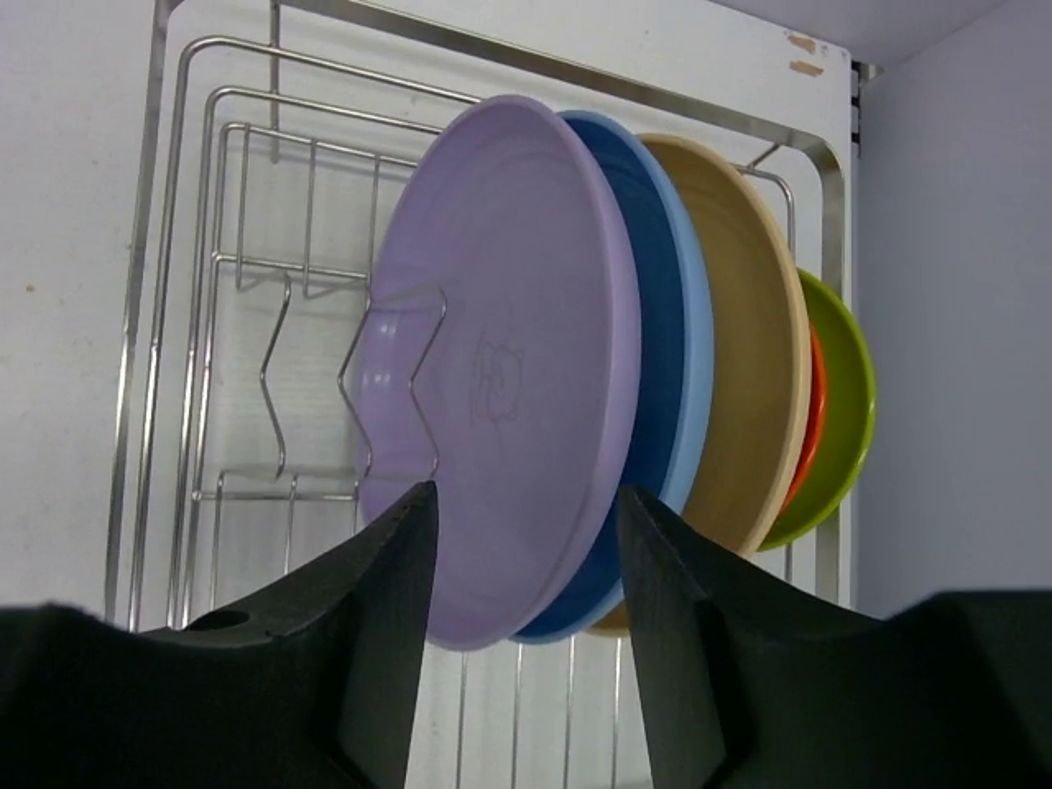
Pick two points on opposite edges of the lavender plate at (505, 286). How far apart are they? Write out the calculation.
Actual size ≈ 17.8 cm
Edges: (481, 646), (515, 97)
Size in pixels = √((515 - 481)² + (646 - 97)²) = 550 px
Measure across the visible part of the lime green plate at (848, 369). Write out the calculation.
Actual size ≈ 10.2 cm
Edges: (812, 528), (843, 303)
Size in pixels = √((843 - 812)² + (528 - 303)²) = 227 px
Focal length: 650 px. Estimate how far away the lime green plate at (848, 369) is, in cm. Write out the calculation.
Distance from the camera = focal length · actual size / size in pixels = 650 · 10.2 / 227 = 29.2 cm
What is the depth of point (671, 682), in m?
0.094
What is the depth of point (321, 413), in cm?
32.7
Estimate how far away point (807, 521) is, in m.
0.282
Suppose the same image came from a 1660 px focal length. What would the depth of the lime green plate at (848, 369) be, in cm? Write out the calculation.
Distance from the camera = focal length · actual size / size in pixels = 1660 · 10.2 / 227 = 74.6 cm
